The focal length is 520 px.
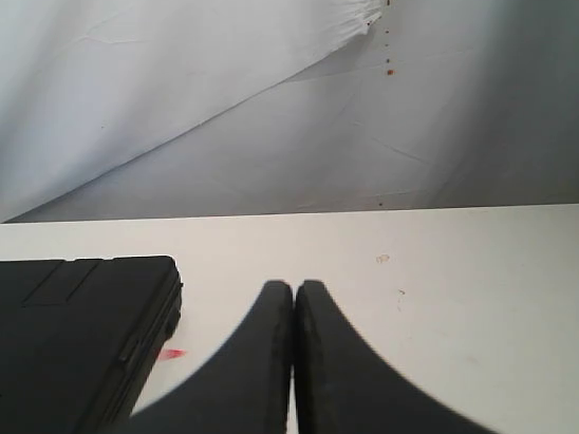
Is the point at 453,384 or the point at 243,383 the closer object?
the point at 243,383

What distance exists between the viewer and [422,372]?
1.401 feet

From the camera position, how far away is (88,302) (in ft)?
1.480

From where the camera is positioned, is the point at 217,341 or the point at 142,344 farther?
the point at 217,341

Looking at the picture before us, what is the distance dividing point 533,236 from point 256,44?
50.3cm

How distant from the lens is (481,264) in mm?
565

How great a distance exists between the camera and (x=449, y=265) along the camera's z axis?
0.566 m

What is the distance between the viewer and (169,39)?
83.1 centimetres

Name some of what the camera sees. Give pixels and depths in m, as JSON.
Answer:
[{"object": "case", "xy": [45, 337], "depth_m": 0.411}]

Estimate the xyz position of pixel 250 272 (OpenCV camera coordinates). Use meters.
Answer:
(-0.043, 0.062, 0.576)

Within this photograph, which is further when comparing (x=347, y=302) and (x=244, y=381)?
(x=347, y=302)

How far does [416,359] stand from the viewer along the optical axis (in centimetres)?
44.1

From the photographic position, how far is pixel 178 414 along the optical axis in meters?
0.064

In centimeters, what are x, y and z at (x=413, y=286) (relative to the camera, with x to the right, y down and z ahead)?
(12.6, 7.1, 53.3)

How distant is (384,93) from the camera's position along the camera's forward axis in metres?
0.873

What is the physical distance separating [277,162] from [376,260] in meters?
0.400

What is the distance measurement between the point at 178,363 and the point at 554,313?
34.3 centimetres
